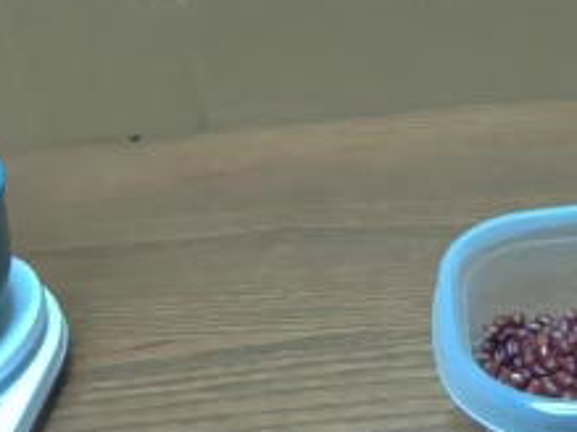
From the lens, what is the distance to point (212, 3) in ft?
1.97

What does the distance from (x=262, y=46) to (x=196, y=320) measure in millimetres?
243

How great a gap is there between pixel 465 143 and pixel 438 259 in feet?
0.45

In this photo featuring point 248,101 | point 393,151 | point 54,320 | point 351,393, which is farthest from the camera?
point 248,101

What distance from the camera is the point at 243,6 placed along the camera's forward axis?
0.60 m

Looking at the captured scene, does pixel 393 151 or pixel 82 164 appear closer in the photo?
pixel 393 151

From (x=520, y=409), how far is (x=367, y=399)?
0.13m

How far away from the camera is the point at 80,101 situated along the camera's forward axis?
65.6 cm

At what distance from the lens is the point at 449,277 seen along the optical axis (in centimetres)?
31.6

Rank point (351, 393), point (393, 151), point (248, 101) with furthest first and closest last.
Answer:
point (248, 101), point (393, 151), point (351, 393)

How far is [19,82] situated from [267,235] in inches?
10.57

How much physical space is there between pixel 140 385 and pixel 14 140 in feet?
1.12

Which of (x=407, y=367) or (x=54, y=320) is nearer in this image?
(x=407, y=367)

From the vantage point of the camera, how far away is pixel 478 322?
0.34 metres

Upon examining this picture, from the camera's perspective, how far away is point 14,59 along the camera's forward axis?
645 millimetres

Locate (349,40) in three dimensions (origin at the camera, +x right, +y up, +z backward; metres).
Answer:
(0.043, 0.125, -0.600)

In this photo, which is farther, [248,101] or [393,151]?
[248,101]

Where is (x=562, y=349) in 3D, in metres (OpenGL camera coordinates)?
(0.103, -0.049, -0.325)

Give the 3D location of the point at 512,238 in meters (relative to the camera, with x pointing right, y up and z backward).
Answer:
(0.088, -0.008, -0.336)

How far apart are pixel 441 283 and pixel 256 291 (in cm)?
16.2

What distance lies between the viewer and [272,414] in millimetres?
378

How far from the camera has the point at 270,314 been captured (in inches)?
17.35

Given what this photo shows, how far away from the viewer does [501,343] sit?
33.5 cm
